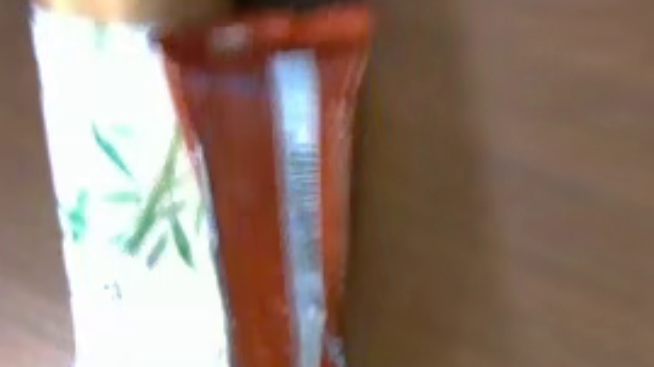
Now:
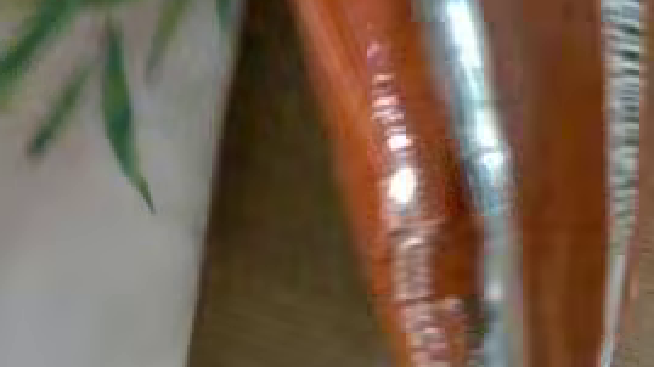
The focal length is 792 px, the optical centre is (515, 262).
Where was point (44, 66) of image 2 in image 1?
[145, 239]
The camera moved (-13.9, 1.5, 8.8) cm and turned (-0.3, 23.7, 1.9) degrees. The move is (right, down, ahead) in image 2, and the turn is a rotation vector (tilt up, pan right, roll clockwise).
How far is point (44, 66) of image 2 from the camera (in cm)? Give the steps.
In image 1: (145, 239)
Lens distortion: small
Without the rotation = (145, 239) rotated by (0.3, -23.7, -1.9) degrees = (-389, 249)
Shift in x = -389 − 44 = -433 px
Pixels from centre = -389 − 515 = -904 px
Depth = (focal length × move right − pixels from centre × move ahead) ÷ shift = (792 × (-13.9) − (-904) × 8.8) ÷ (-433) = (-11008.8 − (-7955.2)) ÷ (-433) = -3053.6 ÷ (-433) = 7.1 cm
